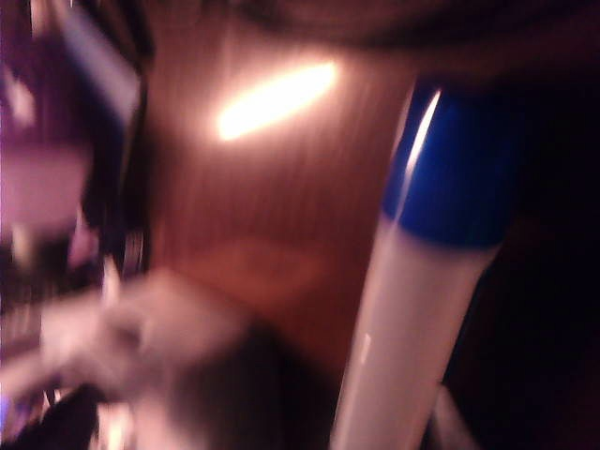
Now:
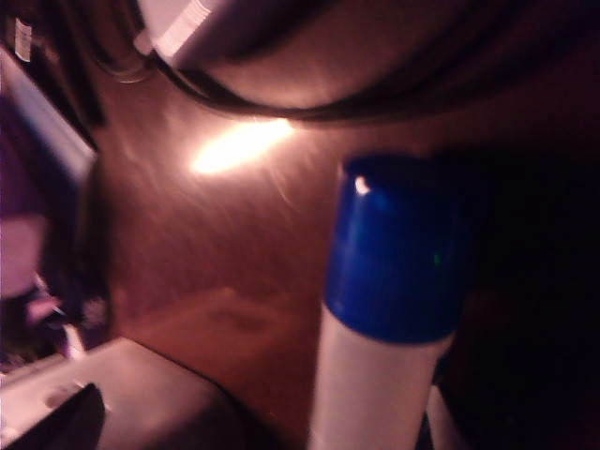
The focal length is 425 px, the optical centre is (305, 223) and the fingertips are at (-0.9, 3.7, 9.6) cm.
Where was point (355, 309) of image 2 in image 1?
[419, 213]
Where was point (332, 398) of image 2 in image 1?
[382, 304]
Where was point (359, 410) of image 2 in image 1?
[407, 313]
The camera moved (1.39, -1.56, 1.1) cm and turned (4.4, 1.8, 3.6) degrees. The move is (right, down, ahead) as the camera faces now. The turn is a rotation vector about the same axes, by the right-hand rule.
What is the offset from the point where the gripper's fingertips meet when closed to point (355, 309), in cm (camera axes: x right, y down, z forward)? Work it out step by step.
In image 1: (419, 213)
Lens distortion: small
With the camera's turn undone = (419, 213) rotated by (-4.4, -1.8, -3.6) degrees = (405, 239)
Parallax in y = 239 - 309 = -70 px
Pixels from centre = 239 - 223 = 16 px
Depth = (focal length * move down - pixels from centre * move ahead) / parallax = (425 * (-1.56) - 16 * 1.1) / (-70) = (-663 - 17.6) / (-70) = -680.6 / (-70) = 9.7 cm
Right of the camera = (x - centre x) * depth / focal length = (355 - 305) * 9.7 / 425 = 1.1 cm
Down from the camera = (y - centre y) * depth / focal length = (309 - 223) * 9.7 / 425 = 2.0 cm
Offset = (right, down, depth) - fingertips = (1.1, 2.0, 9.7) - (-0.9, 3.7, 9.6) = (2.0, -1.7, 0.1) cm
Between the fingers? maybe
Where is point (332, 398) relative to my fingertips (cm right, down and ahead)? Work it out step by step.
In image 1: (382, 304)
Lens distortion: small
With the camera's turn undone = (382, 304) rotated by (-4.4, -1.8, -3.6) degrees = (376, 333)
Parallax in y = 333 - 398 = -65 px
Pixels from centre = 333 - 223 = 110 px
Depth = (focal length * move down - pixels from centre * move ahead) / parallax = (425 * (-1.56) - 110 * 1.1) / (-65) = (-663 - 121) / (-65) = -784 / (-65) = 12.1 cm
Right of the camera = (x - centre x) * depth / focal length = (332 - 305) * 12.1 / 425 = 0.8 cm
Down from the camera = (y - centre y) * depth / focal length = (398 - 223) * 12.1 / 425 = 5.0 cm
Offset = (right, down, depth) - fingertips = (0.8, 5.0, 12.1) - (-0.9, 3.7, 9.6) = (1.7, 1.3, 2.5) cm
Between the fingers? no
